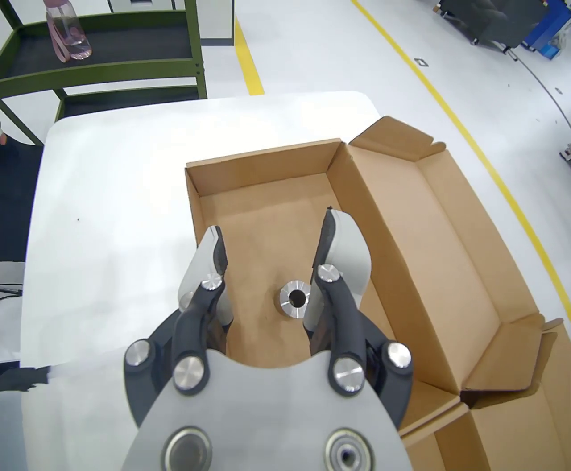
[request] I'm trying to tell which is farther from the camera, the spot at pixel <139, 68> or the spot at pixel <462, 45>.
[reply] spot at pixel <462, 45>
[request] Looking at this photo, what's the depth of the spot at pixel <55, 326> (millimeters)? Just the number.
[reply] 229
[request] Kindly provide the distance between the spot at pixel <139, 68> and the spot at pixel <462, 45>. I need it in millimeters. Just the number.
[reply] 2986
[request] how far away is the spot at pixel <400, 157> from the camera in this shot
I need it in millimeters. Just the number.
[reply] 359
